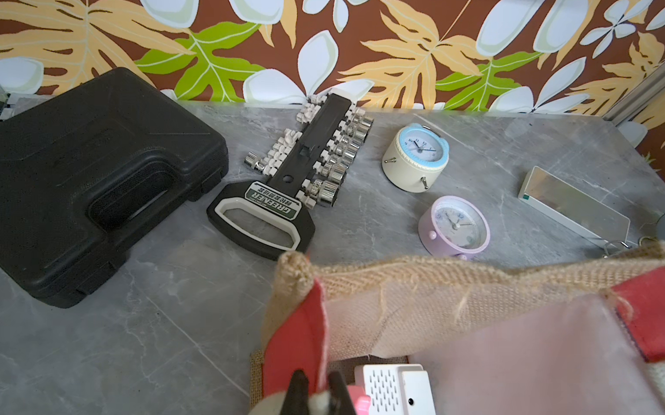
The estimated depth of the spot at (104, 234) from the camera is 0.260m.
In the comparison between the spot at (12, 142) and the spot at (131, 64), the closer to the camera is the spot at (12, 142).
The straight-line distance between the spot at (309, 37) and the spot at (633, 181) is 0.658m.
Comparing the spot at (633, 181) with the spot at (309, 37), the object at greater depth is the spot at (633, 181).
